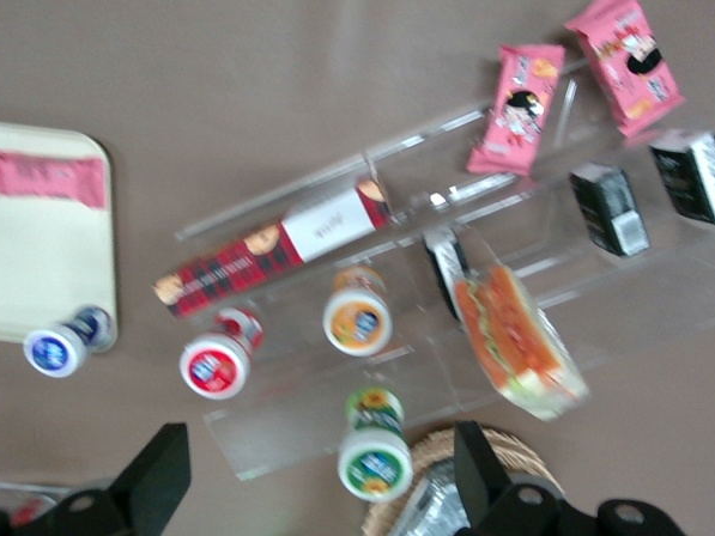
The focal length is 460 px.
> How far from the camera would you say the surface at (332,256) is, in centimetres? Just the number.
52.1
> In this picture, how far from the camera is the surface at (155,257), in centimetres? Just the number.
55.3
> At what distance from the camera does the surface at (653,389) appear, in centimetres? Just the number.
57.7
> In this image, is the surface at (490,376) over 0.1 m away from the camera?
Yes
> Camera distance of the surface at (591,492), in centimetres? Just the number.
62.6
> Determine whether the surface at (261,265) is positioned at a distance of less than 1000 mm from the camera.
Yes
